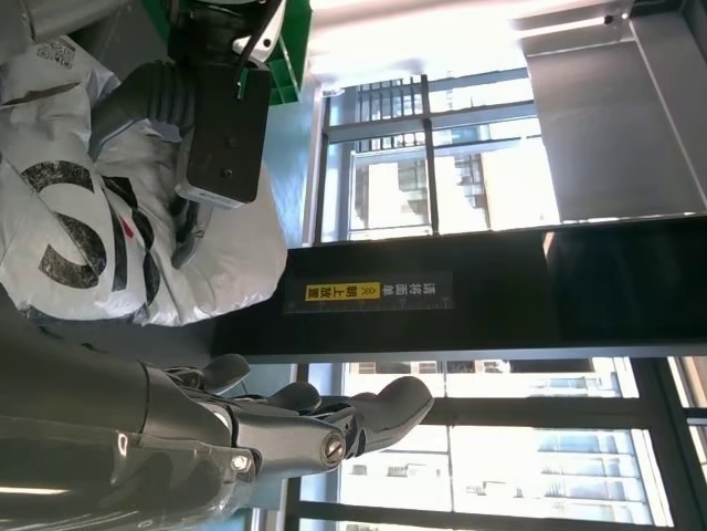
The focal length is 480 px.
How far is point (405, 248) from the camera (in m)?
0.574
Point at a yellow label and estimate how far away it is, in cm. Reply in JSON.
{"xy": [359, 290], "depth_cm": 56.4}
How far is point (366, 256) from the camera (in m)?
0.582
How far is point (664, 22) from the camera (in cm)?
318.1
